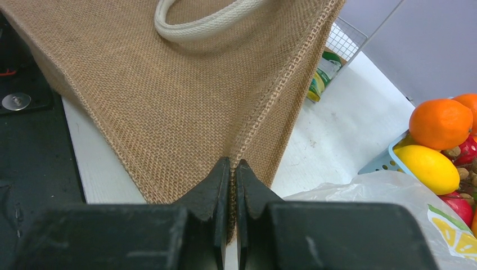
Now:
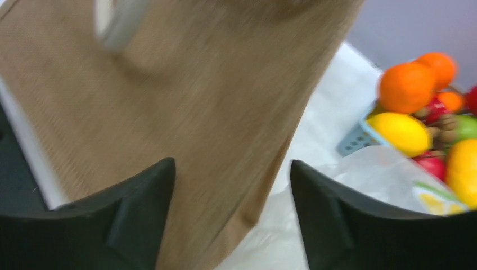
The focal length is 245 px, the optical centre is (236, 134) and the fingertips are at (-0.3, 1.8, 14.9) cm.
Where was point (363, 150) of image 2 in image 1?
[382, 171]
